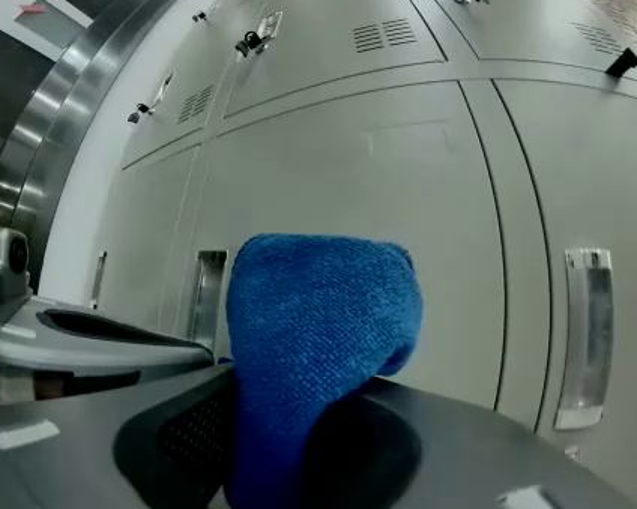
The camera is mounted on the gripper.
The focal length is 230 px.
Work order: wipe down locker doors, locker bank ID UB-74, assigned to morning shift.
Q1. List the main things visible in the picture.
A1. Blue cloth, gripper, metal cabinets, handles, locks with keys

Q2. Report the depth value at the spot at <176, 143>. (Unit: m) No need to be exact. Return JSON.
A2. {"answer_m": 0.28}

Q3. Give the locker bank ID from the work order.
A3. UB-74

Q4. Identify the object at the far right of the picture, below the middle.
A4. It is a metallic handle on a cabinet door.

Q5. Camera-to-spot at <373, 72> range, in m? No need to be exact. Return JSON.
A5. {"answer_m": 0.19}

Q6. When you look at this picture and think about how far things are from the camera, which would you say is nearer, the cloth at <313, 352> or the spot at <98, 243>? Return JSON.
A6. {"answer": "cloth at <313, 352>"}

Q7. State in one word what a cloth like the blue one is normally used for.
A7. Cleaning

